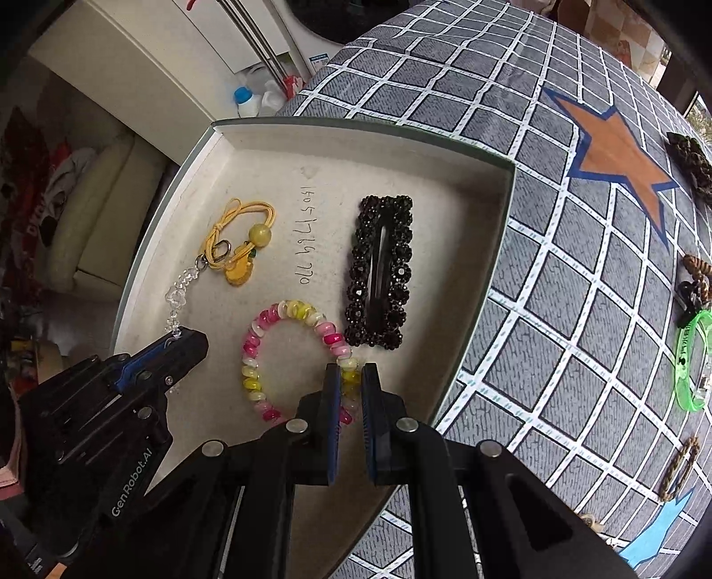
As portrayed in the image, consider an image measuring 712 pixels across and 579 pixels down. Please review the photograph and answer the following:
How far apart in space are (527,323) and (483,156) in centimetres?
8.6

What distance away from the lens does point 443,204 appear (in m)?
0.137

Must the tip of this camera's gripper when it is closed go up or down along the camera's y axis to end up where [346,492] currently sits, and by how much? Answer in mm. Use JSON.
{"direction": "down", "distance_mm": 65}

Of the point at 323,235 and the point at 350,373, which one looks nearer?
the point at 350,373

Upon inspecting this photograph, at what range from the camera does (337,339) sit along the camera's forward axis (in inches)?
5.23

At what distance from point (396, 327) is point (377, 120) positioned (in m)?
0.151

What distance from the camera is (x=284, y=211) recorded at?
0.526 ft

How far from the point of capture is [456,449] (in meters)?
0.068

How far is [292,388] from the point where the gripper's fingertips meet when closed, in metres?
0.034

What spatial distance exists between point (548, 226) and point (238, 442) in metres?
0.224

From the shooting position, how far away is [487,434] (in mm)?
114

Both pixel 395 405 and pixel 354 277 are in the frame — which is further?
pixel 354 277

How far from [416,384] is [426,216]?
87 millimetres

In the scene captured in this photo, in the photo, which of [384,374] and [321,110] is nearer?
[384,374]

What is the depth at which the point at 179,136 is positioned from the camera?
659 mm

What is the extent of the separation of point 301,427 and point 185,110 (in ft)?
3.015

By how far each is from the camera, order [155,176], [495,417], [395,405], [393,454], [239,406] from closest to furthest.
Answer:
1. [393,454]
2. [395,405]
3. [495,417]
4. [239,406]
5. [155,176]

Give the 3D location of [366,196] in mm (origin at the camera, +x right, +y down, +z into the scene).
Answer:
(10, -60, 145)

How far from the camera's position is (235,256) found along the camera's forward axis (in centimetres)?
15.7

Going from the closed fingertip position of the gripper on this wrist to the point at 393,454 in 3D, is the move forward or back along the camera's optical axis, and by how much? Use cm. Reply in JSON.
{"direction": "back", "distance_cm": 6.1}

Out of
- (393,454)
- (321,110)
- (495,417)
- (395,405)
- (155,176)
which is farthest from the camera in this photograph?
(155,176)

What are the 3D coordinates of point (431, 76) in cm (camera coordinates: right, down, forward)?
(6.8, -18.6, 15.9)

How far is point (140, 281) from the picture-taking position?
0.164 metres

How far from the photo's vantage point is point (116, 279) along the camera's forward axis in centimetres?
79.0

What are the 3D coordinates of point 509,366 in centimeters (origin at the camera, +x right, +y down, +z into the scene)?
(8.0, 3.1, 11.8)

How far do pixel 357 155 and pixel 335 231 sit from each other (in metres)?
0.050

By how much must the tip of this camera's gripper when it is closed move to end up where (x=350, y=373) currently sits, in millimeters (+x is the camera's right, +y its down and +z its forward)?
(0, -3, 0)
